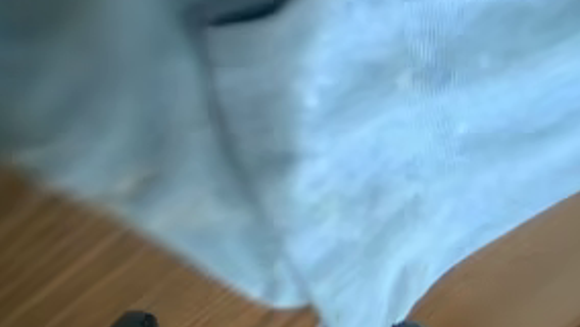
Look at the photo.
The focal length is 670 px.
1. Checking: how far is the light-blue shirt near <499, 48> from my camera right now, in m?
Roughly 0.141m from the viewpoint.
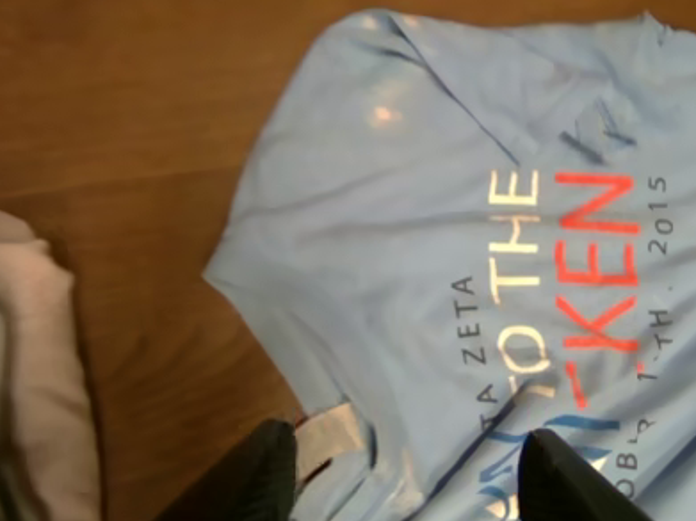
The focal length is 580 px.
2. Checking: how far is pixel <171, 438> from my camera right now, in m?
Roughly 0.350m from the viewpoint.
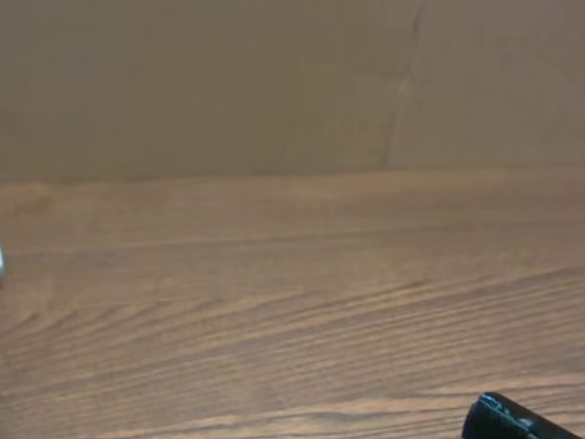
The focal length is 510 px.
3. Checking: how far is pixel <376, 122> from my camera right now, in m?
Roughly 0.666m from the viewpoint.
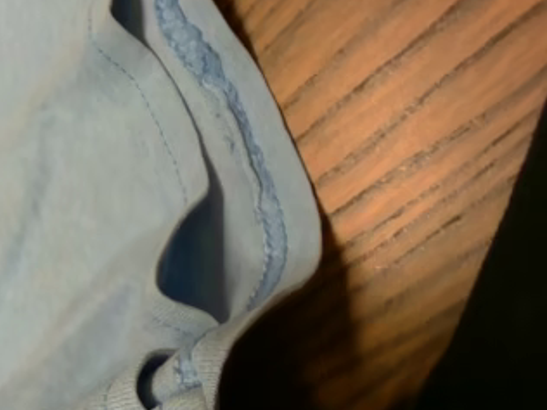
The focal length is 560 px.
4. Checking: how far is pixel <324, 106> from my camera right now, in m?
Roughly 0.131m from the viewpoint.
